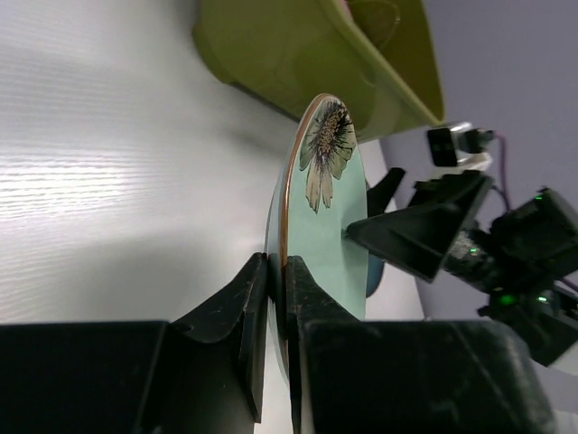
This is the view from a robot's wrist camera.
Question: Determine whether the spot at pixel (428, 368) or the spot at pixel (453, 140) is closer to the camera.
Answer: The spot at pixel (428, 368).

Question: Say how far the spot at pixel (200, 117) is from the spot at pixel (453, 140). Use meters.
Answer: 0.254 metres.

Question: What's the depth to the spot at pixel (270, 82), in meters?
Answer: 0.400 metres.

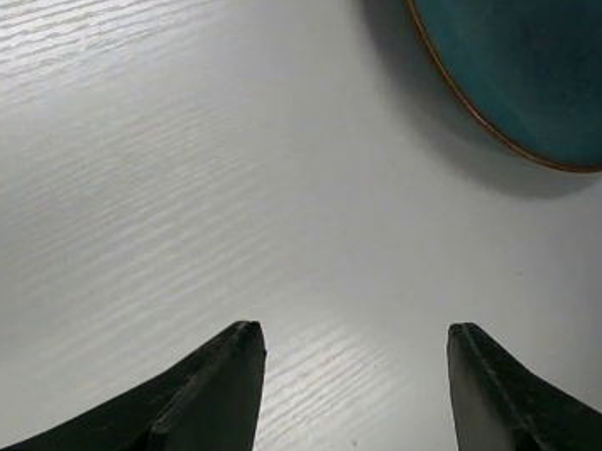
Question: Determine whether the spot at pixel (381, 208) or the spot at pixel (0, 7) is closer to the camera.
Answer: The spot at pixel (0, 7).

Question: Say how far the spot at pixel (381, 208) is from the spot at pixel (176, 306). Use meters.
Answer: 0.098 metres.

Question: What's the depth to the spot at pixel (61, 166), in meters?
Answer: 0.235 metres.

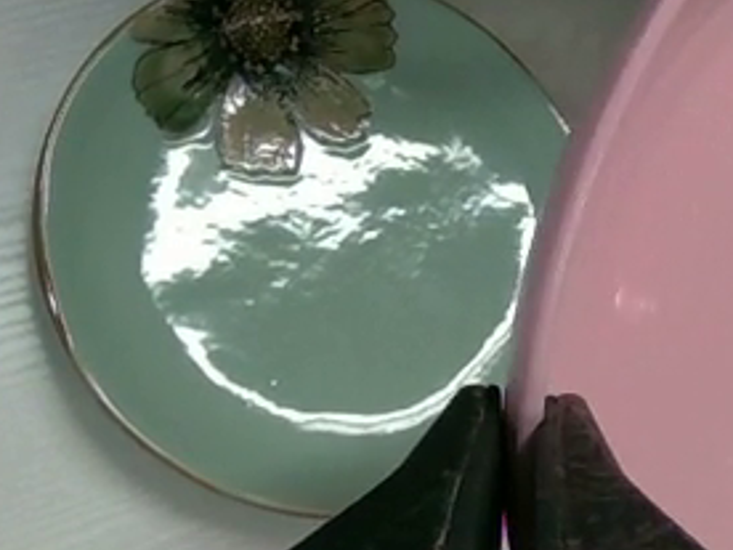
Question: Determine whether the spot at pixel (606, 543) or the spot at pixel (171, 187) is closer to the camera.
Answer: The spot at pixel (606, 543).

Question: Say how far the spot at pixel (606, 543) is from the spot at pixel (152, 155). Use meters.
Answer: 0.297 metres.

Question: What's the depth to the spot at pixel (333, 437), in meters?
Answer: 0.358 metres.

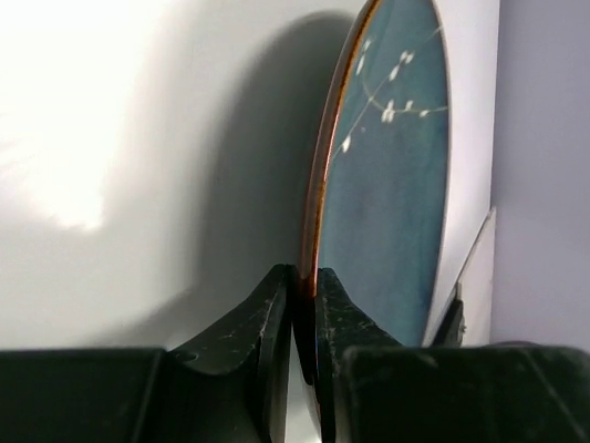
Question: Determine whether the spot at pixel (566, 1) or the spot at pixel (114, 302) is closer to the camera.
Answer: The spot at pixel (114, 302).

Question: Say how far the spot at pixel (149, 116) is from the spot at pixel (114, 302). Use meters.
Answer: 0.050 metres.

Question: What's the depth to the spot at pixel (546, 329), in meters?
Answer: 0.665 metres.

